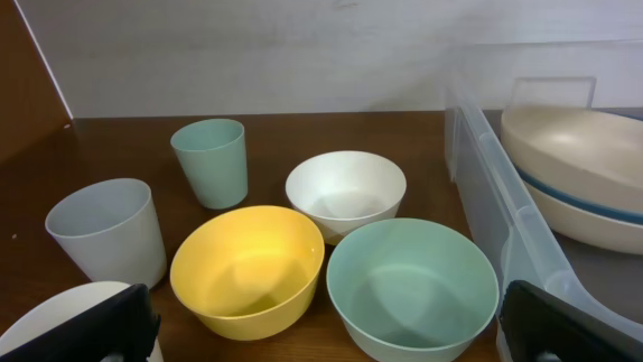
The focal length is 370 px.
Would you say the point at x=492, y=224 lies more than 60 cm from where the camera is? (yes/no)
No.

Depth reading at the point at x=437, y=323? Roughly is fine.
27 cm.

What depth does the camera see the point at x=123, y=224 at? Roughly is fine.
28 cm.

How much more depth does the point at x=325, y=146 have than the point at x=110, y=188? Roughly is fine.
20 cm.

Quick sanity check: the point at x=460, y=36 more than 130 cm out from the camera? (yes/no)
No.

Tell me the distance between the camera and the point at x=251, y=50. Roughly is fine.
59 cm.

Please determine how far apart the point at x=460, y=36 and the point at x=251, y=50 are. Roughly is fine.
33 cm.

